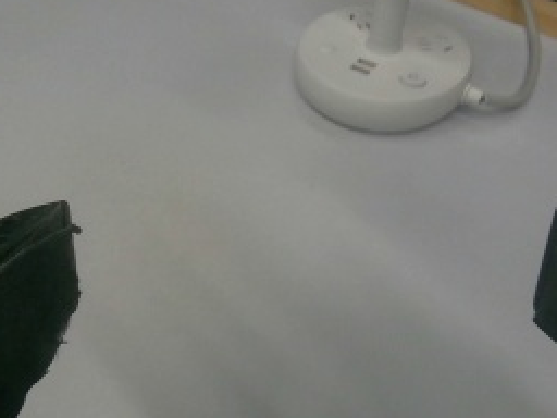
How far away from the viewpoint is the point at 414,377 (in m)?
0.214

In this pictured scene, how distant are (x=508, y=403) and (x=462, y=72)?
0.194m

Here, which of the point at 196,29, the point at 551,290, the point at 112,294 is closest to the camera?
the point at 551,290

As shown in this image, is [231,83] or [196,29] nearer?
[231,83]

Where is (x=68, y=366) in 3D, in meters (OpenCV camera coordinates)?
(-0.096, 0.072, 0.214)

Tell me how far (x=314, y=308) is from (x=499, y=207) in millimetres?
124

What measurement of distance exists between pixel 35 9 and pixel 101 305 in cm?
31.6

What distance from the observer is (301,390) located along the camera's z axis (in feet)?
0.688

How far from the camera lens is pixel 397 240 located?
25.9 cm

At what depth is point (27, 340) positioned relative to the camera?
0.070 meters

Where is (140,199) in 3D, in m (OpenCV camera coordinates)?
(-0.082, -0.006, 0.275)

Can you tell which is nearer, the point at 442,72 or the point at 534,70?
the point at 442,72

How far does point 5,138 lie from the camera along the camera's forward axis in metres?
0.307

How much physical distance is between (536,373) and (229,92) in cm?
24.7

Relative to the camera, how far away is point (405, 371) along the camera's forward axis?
21.6 cm

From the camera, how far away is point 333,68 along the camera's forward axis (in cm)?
30.5

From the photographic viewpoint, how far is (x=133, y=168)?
29.0 centimetres
